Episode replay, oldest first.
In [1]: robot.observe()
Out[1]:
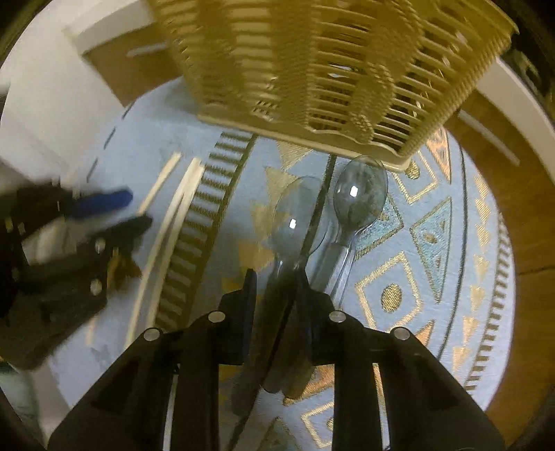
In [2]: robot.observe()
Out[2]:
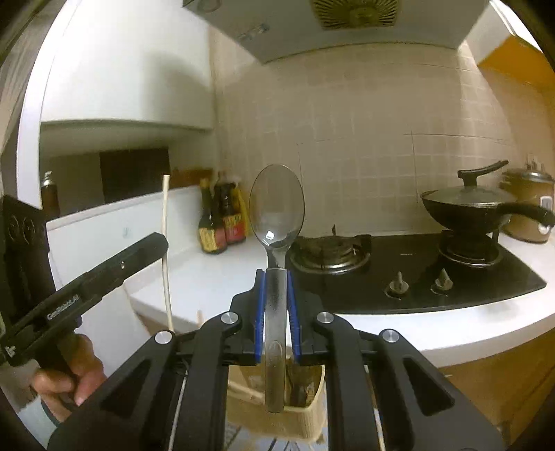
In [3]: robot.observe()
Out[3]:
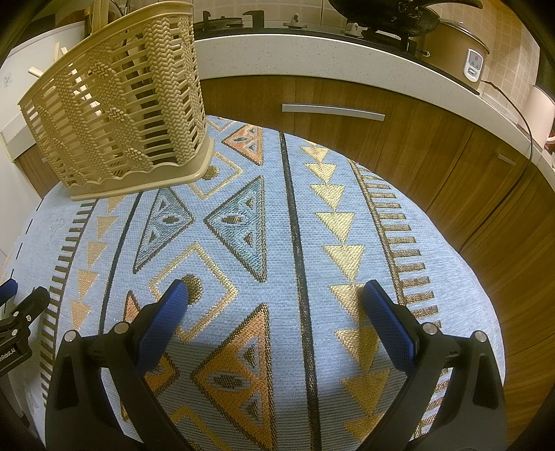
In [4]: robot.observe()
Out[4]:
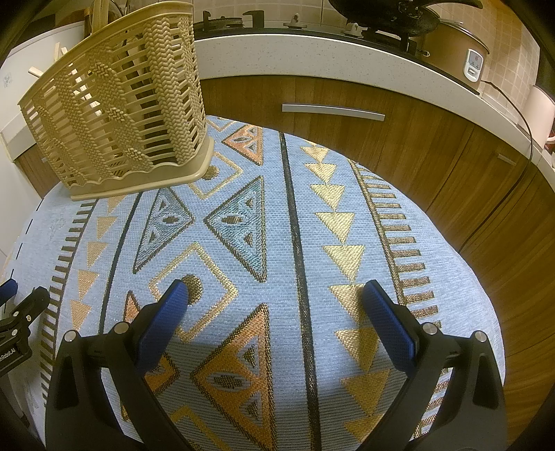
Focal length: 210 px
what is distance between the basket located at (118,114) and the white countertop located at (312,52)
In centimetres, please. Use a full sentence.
Measured point to point, the basket located at (118,114) and the white countertop located at (312,52) are 24 cm apart.

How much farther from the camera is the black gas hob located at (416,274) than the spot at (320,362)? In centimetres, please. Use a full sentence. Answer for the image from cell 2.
From the viewpoint, the black gas hob located at (416,274) is farther than the spot at (320,362) by approximately 32 cm.

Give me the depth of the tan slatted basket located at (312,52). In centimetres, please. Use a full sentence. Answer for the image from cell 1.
Along the camera's viewing axis, the tan slatted basket located at (312,52) is 8 cm out.

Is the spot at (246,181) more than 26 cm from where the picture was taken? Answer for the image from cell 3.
nope

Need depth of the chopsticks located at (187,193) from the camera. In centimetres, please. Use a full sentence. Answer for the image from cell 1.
From the look of it, the chopsticks located at (187,193) are 13 cm from the camera.

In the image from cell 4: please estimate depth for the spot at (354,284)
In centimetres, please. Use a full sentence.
The range from the camera to the spot at (354,284) is 15 cm.

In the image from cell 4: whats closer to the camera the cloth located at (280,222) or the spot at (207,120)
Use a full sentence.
In the depth comparison of the cloth located at (280,222) and the spot at (207,120), the closer one is the cloth located at (280,222).

